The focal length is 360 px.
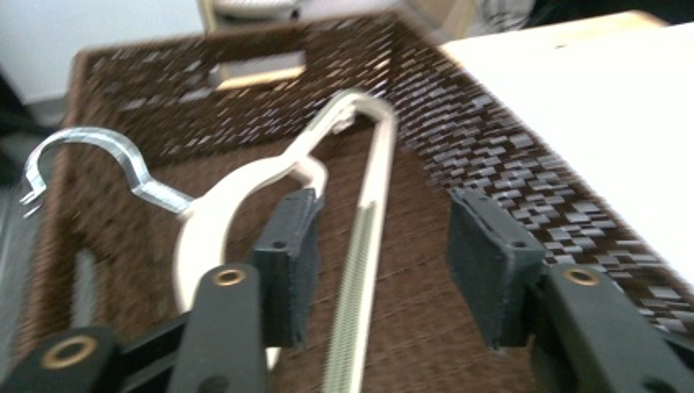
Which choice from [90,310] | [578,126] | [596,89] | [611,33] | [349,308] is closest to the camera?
[90,310]

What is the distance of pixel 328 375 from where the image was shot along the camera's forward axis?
23.3cm

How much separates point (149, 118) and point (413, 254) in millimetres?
252

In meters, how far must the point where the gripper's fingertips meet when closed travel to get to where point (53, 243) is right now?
0.149

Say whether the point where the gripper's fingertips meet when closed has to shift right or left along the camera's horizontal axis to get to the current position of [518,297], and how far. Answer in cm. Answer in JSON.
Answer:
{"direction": "right", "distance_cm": 2.6}

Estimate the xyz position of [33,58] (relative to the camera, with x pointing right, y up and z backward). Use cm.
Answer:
(-94.1, 41.5, -105.8)

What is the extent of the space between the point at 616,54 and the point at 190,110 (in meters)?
0.596

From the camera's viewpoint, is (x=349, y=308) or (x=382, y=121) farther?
(x=382, y=121)

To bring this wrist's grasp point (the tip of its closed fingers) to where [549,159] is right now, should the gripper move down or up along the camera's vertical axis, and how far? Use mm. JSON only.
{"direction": "up", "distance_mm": 29}

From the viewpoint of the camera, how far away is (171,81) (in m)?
0.289

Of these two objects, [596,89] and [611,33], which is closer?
[596,89]

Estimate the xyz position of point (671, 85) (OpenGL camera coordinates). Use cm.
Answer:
(44.1, 15.0, -47.9)

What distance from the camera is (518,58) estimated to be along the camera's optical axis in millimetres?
509

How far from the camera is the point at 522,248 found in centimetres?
7.4

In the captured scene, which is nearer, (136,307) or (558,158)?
(558,158)

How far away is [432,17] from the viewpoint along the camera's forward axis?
188.7 centimetres

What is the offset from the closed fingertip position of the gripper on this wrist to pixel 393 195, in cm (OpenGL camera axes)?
(3.3, 0.8, -21.4)

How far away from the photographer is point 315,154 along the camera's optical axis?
35.7 cm

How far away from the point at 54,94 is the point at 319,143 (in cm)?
124.2

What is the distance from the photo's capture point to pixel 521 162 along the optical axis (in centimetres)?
22.6

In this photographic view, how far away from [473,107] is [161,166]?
0.928 ft

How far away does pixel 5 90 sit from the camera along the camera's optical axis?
983 millimetres

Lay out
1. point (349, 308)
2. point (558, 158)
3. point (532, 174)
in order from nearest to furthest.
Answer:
point (558, 158) → point (532, 174) → point (349, 308)

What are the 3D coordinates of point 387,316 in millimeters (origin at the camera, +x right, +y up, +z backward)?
(29, -88, -259)

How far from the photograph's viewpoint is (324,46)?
318mm

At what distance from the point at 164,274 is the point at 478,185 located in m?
0.253

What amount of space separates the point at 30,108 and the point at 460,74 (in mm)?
1389
